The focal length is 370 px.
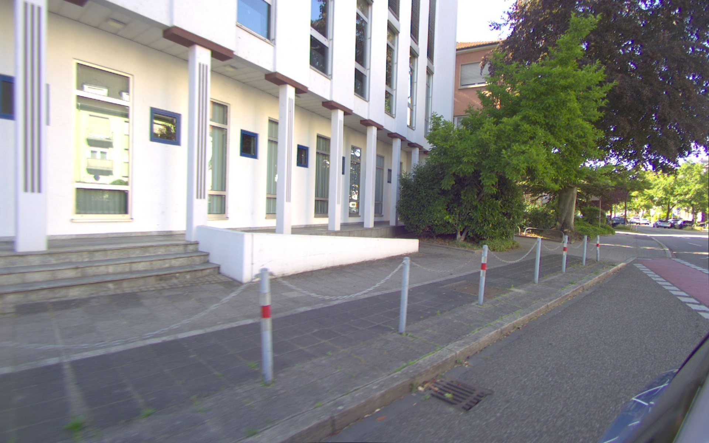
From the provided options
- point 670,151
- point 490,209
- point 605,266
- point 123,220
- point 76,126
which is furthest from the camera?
point 670,151

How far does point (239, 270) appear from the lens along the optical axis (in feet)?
19.8

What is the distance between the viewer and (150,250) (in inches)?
239

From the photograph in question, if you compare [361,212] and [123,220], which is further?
[361,212]

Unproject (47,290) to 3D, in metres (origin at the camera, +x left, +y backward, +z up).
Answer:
(3.71, -4.50, -0.87)

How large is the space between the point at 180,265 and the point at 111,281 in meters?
1.13

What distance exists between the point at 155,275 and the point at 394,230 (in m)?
10.3

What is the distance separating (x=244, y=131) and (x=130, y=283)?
522 centimetres

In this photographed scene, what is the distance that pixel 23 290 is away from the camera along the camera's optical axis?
14.2 ft

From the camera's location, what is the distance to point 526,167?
11.2m

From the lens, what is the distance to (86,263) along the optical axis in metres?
5.22

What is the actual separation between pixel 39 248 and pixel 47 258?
171mm

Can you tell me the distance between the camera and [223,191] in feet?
29.2

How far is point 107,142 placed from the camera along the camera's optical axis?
6914mm

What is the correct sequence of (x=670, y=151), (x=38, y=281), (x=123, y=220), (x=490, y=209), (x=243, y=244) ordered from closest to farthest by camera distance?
(x=38, y=281) → (x=243, y=244) → (x=123, y=220) → (x=490, y=209) → (x=670, y=151)

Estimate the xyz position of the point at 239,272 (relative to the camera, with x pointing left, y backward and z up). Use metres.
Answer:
(1.81, -6.04, -0.88)

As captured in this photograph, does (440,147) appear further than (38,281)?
Yes

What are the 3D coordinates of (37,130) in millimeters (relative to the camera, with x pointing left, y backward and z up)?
(4201, -4939, 1120)

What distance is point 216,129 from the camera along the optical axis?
890cm

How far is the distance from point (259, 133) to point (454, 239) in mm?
7878

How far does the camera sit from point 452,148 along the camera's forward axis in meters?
11.3

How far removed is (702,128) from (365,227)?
14.2 m
